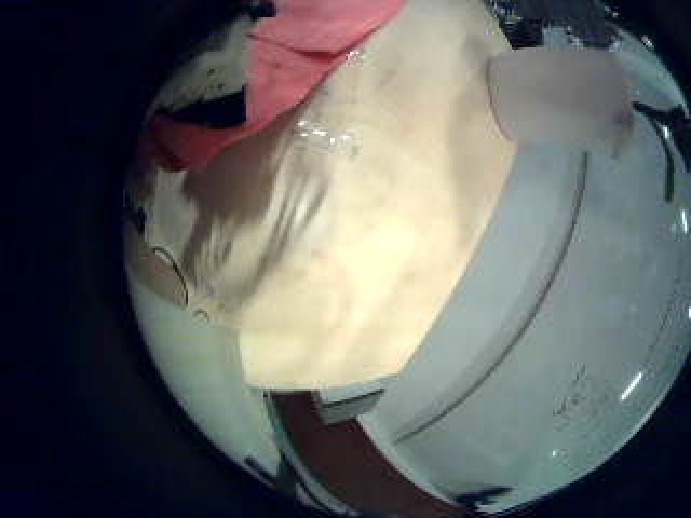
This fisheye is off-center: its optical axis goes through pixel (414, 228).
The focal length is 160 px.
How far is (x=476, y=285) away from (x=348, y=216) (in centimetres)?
68.2

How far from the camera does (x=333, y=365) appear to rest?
175mm

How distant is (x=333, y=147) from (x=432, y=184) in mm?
112

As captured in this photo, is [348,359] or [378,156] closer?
[378,156]

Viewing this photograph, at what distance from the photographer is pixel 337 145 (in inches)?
4.33

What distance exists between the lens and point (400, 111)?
12.9 cm

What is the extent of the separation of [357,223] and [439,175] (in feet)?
0.35

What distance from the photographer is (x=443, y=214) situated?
210 millimetres

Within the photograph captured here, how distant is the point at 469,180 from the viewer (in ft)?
0.73

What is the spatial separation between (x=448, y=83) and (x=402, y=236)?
188mm

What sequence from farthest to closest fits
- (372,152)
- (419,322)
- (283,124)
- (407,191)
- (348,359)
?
1. (419,322)
2. (348,359)
3. (407,191)
4. (372,152)
5. (283,124)

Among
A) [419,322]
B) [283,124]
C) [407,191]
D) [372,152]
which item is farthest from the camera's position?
[419,322]

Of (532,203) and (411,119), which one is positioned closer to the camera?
(411,119)

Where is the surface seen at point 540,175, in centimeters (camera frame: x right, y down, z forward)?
(57.1, -23.7, 59.5)

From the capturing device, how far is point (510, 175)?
69.0 centimetres

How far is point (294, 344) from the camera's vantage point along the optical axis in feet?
0.43

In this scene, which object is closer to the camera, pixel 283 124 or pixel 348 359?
pixel 283 124

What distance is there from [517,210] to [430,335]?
2.399 feet

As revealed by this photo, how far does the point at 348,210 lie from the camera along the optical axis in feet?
0.44

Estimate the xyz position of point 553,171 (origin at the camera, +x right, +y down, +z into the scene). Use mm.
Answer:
(623, -253, 557)

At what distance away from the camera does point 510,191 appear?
0.68 metres

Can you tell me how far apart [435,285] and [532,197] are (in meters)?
0.64

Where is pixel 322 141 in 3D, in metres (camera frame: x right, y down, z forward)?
(-0.069, -0.065, 0.102)
